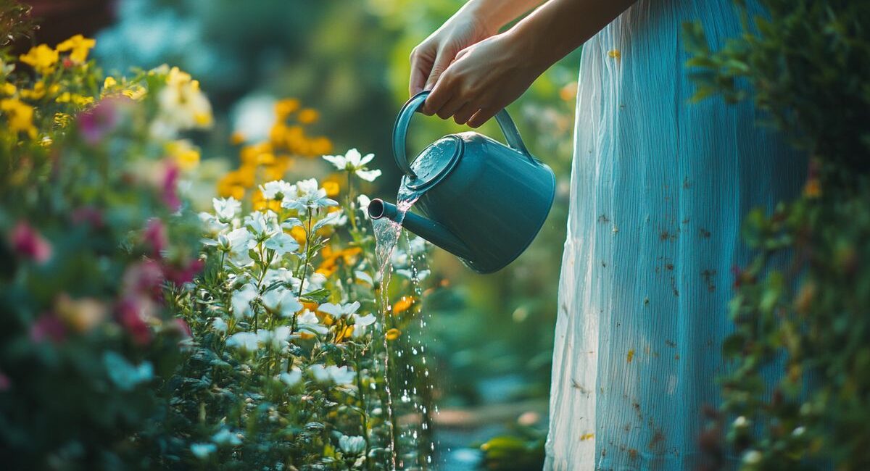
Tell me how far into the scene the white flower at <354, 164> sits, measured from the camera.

4.9 ft

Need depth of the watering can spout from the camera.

4.4 ft

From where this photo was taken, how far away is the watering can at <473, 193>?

4.4 ft

